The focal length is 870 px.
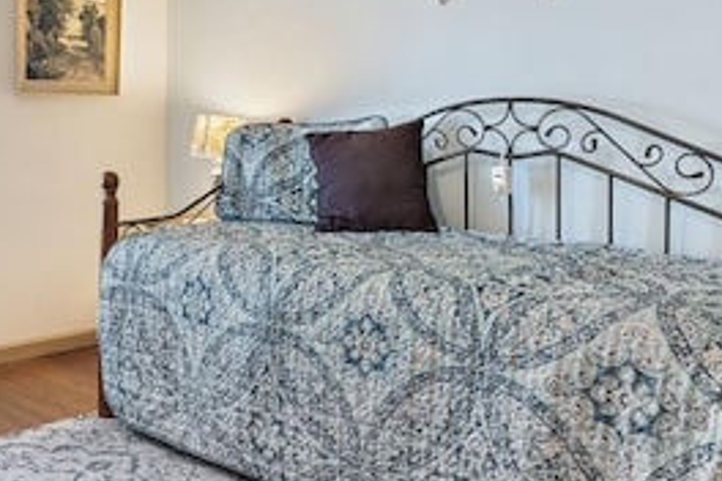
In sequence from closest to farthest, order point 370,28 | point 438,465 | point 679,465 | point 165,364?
point 679,465
point 438,465
point 165,364
point 370,28

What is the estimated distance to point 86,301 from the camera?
4.26 metres

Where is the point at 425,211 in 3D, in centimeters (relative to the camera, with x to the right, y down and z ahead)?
(21, -11, 322)

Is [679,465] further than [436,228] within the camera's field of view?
No

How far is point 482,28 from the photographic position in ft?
11.3

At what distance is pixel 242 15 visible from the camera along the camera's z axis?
413 cm

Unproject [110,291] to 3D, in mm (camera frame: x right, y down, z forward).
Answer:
(-885, 184, 3029)

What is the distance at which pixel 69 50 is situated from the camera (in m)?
3.97

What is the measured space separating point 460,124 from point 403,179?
0.46 meters

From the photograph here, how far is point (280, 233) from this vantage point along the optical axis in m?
3.04

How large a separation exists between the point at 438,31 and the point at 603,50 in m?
0.64

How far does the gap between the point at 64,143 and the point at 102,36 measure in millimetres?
576

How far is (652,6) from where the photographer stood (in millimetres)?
3083

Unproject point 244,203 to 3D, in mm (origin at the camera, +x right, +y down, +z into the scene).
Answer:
(-470, -148, 3499)

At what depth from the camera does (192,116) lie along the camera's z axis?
4421 millimetres

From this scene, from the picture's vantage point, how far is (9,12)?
369 cm

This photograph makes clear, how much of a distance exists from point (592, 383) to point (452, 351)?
1.08 ft

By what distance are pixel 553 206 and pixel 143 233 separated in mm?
1465

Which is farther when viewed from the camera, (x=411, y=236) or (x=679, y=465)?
(x=411, y=236)

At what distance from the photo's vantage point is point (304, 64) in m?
3.93

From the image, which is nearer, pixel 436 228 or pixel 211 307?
pixel 211 307

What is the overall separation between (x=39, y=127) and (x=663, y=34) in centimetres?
262

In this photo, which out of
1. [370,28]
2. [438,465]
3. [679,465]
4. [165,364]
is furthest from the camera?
[370,28]
